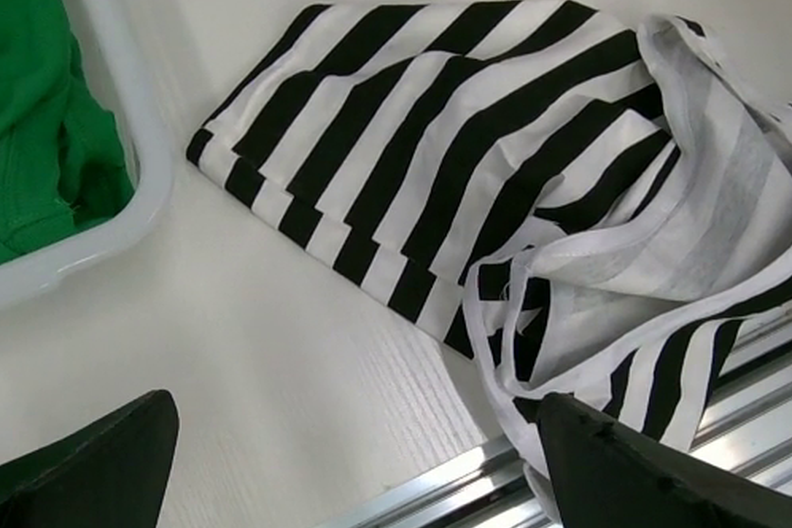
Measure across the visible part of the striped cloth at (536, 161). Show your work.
Actual size ≈ 29.3 cm
Opposite edges: (368, 6), (733, 342)
Apparent size = √((733 - 368)² + (342 - 6)²) = 496 px
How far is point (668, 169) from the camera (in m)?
0.34
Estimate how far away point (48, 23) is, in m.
0.27
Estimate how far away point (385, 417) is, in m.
0.35
